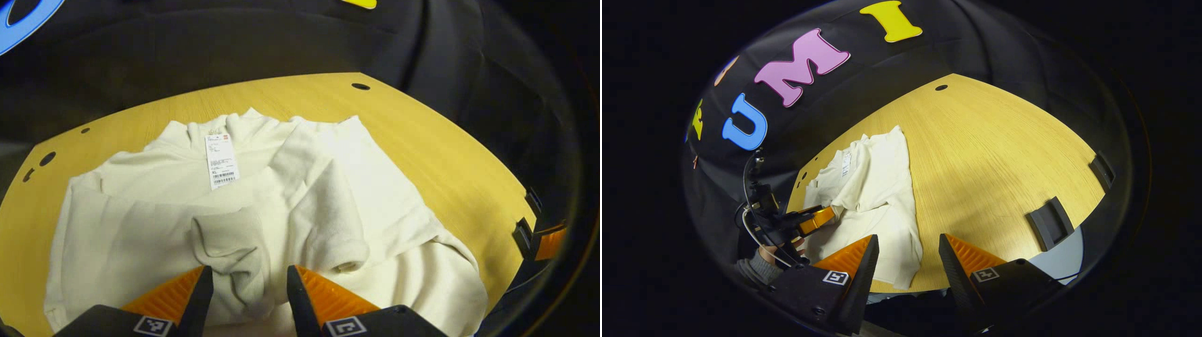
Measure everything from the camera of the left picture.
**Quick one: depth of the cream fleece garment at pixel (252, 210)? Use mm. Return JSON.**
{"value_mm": 213}

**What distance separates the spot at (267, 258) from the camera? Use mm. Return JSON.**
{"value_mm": 172}

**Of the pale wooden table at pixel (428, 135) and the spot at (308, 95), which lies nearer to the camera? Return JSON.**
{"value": "pale wooden table at pixel (428, 135)"}

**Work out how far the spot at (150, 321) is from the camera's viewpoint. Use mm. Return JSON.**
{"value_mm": 48}

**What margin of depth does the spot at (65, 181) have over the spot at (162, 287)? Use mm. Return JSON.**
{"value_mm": 131}

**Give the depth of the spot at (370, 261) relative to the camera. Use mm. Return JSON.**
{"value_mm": 182}

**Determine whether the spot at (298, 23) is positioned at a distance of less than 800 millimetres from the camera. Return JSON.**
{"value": true}

